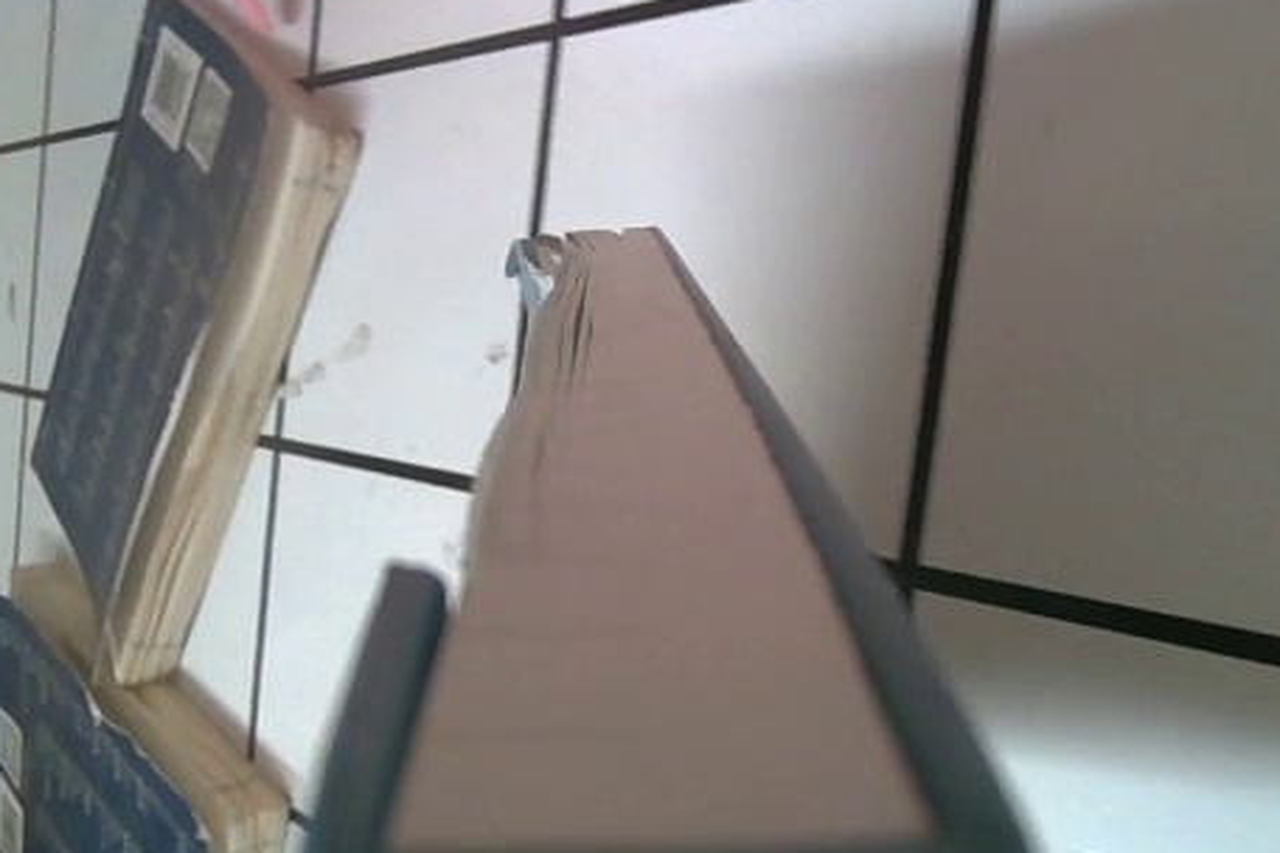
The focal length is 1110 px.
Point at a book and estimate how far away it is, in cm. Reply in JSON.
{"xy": [231, 164], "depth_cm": 30.2}
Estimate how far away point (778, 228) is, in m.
0.197
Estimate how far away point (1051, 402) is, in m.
0.164
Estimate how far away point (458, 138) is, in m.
0.259
